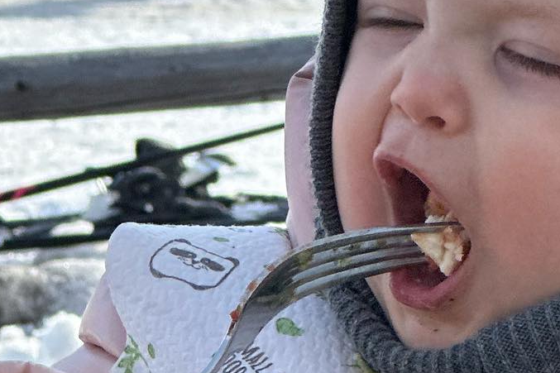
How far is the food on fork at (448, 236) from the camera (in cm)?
121.9
